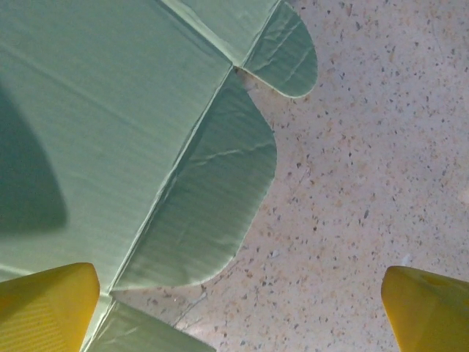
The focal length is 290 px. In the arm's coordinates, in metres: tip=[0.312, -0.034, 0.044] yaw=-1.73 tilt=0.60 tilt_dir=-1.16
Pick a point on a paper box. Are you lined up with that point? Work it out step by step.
Paper box: at (137, 146)
Spot straight below the gripper: (198, 242)
Error right in the image ≈ -0.023 m
Error up in the image ≈ 0.043 m
Image right, in the arm's axes = (cos(yaw), sin(yaw)) = (cos(-1.73), sin(-1.73)) = (-0.159, -0.987)
Image up, in the arm's axes = (-sin(yaw), cos(yaw)) = (0.987, -0.159)
Move = error right × image right + error up × image up = -0.023 × (-0.159, -0.987) + 0.043 × (0.987, -0.159) = (0.046, 0.016) m
Target = tip + move = (0.312, -0.034) + (0.046, 0.016) = (0.358, -0.018) m
Length of the move = √(0.046² + 0.016²) = 0.049 m
Lined up (within 0.02 m)? 0.049 ≥ 0.02, so no
